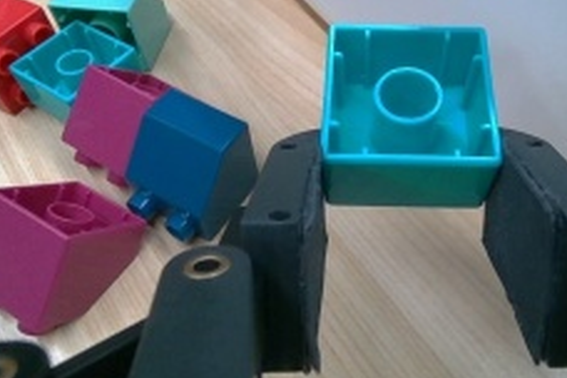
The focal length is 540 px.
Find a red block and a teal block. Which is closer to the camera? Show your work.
Red block: at (6, 28), depth ≈ 19.2 cm
Teal block: at (409, 133), depth ≈ 9.8 cm
Comparison: 9.8 < 19.2
Answer: teal block
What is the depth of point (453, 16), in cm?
15.3
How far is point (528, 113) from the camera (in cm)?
14.7
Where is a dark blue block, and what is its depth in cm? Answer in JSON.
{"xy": [192, 165], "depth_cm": 16.4}
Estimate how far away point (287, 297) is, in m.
0.073
